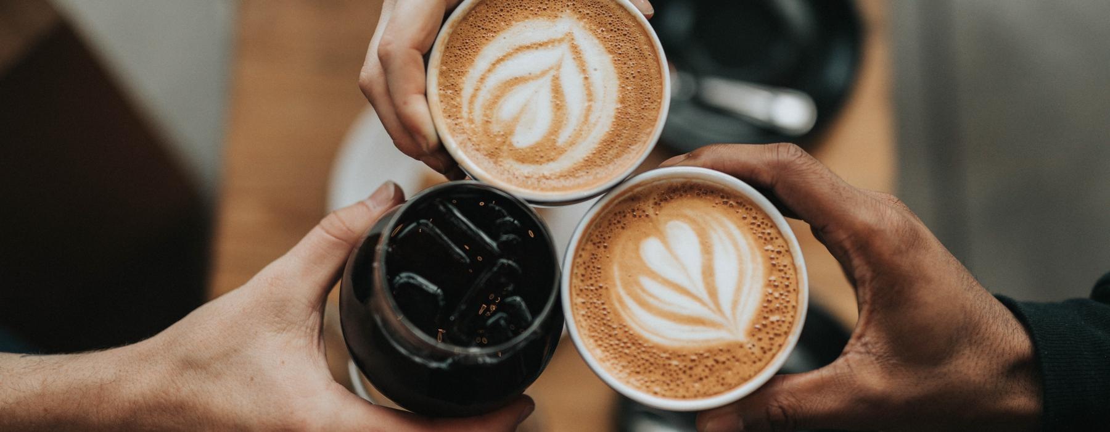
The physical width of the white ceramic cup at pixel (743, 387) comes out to 9.5 centimeters.
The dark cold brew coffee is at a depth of 29.0 centimeters.
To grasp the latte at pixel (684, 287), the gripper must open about 8.8 centimeters.
